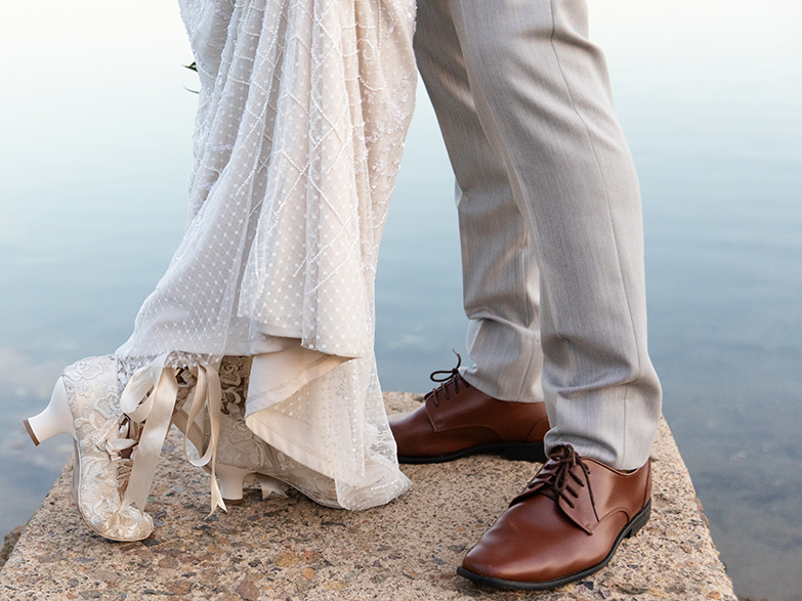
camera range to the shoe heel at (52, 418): 1.80m.
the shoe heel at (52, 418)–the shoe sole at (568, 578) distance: 0.70m.
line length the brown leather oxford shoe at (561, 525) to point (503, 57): 0.60m.
